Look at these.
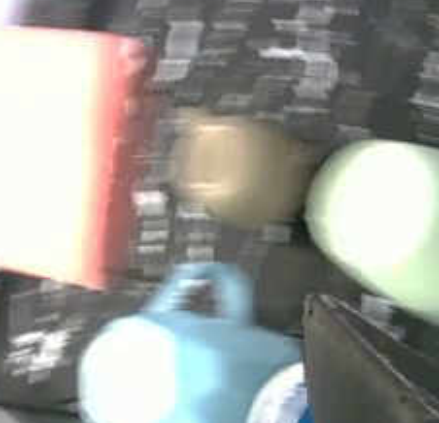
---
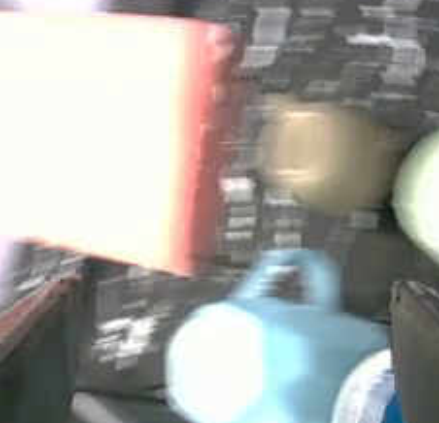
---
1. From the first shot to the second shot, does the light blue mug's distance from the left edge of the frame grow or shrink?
grow
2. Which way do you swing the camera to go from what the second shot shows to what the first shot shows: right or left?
right
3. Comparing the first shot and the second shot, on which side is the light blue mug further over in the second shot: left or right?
right
